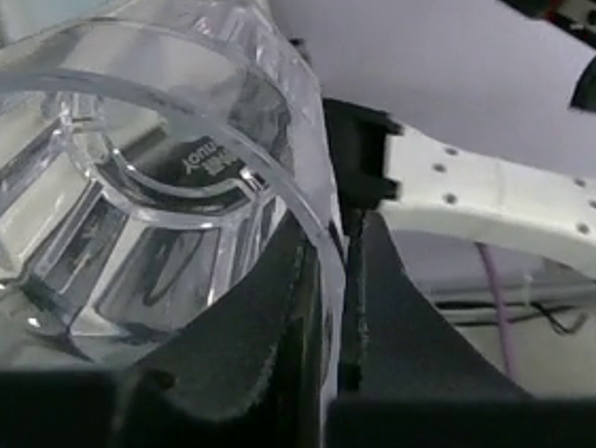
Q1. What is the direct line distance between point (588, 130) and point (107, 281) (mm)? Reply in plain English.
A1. That's roughly 697 millimeters.

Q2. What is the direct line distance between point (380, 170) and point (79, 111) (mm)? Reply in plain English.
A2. That's roughly 353 millimeters.

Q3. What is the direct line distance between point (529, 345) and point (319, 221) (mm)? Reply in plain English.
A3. That's roughly 812 millimeters.

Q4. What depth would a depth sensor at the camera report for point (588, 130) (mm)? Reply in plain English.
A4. I'd estimate 795 millimeters.

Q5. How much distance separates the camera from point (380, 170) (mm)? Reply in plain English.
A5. Point (380, 170) sits about 530 millimeters away.

